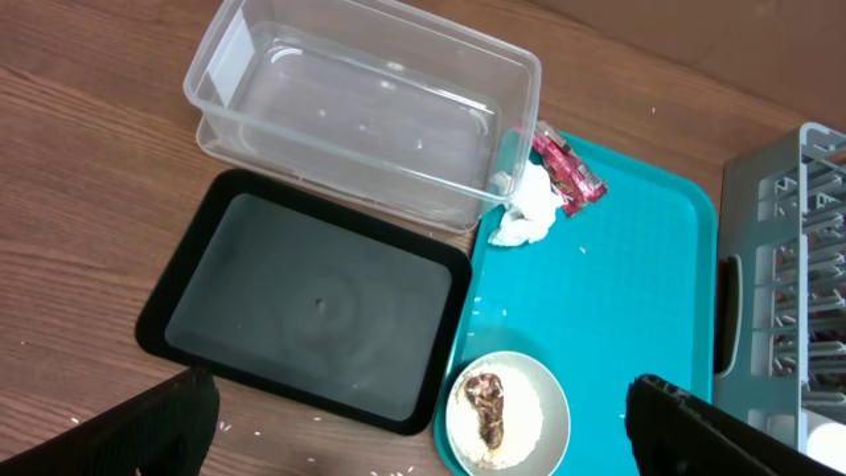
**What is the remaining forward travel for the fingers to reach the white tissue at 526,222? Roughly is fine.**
0.37 meters.

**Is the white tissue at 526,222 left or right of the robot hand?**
Right.

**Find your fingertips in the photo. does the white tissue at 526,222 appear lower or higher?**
Higher.

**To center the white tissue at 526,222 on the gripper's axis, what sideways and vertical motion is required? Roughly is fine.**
0.11 meters right / 0.12 meters down.

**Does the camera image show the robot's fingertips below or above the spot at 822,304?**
Below.

